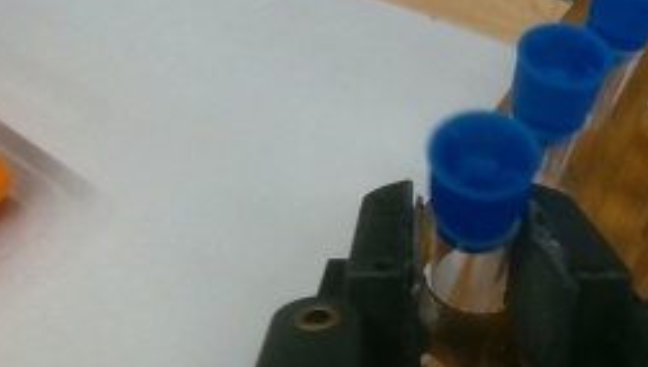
How do the surface at (x=538, y=301) and the surface at (x=427, y=99) compare, which is closer to the camera? Tell me briefly. Answer: The surface at (x=538, y=301) is closer to the camera.
Of the surface at (x=16, y=262) and the surface at (x=473, y=81), which one is farther from the camera? Tell me briefly. Answer: The surface at (x=473, y=81) is the farther one.
Checking: how far is the surface at (x=117, y=259) from my camera right now? Tell me briefly. Answer: About 23.2 centimetres.
Can you tell how far the surface at (x=282, y=76) is from the camera? Tell me briefly. Answer: About 30.2 centimetres from the camera.
